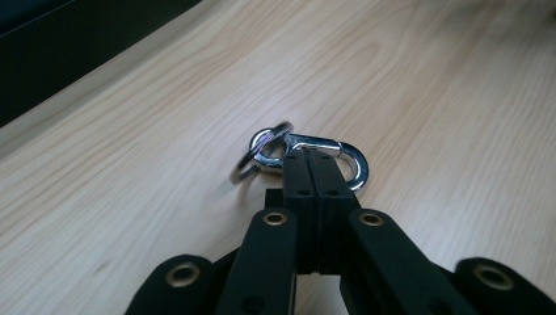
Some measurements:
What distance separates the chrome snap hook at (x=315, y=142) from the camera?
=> 10.9 cm
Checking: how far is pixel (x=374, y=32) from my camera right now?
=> 15.9 cm
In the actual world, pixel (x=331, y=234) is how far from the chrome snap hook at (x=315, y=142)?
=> 4.5 cm
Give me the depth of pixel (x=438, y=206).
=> 11.3 cm
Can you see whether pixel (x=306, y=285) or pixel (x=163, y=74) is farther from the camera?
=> Pixel (x=163, y=74)
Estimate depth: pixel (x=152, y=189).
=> 11.0 cm
